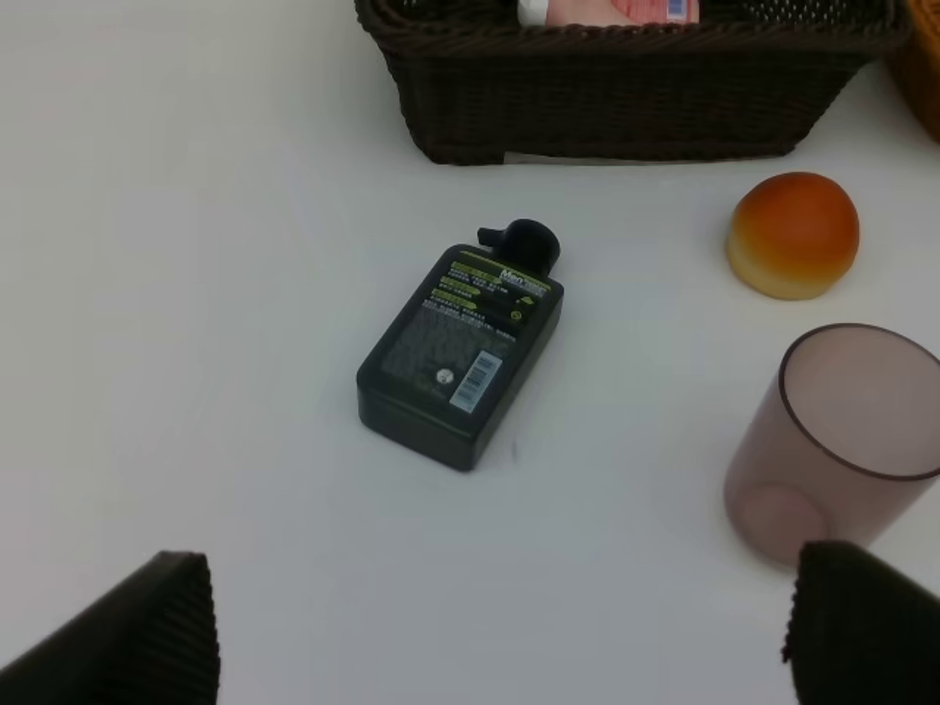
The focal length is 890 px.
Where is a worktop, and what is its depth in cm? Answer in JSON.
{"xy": [222, 221], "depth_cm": 49.2}
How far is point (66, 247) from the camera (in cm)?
47.4
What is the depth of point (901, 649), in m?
0.09
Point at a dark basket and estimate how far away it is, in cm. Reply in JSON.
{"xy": [617, 103], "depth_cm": 49.3}
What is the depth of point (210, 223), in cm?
49.0
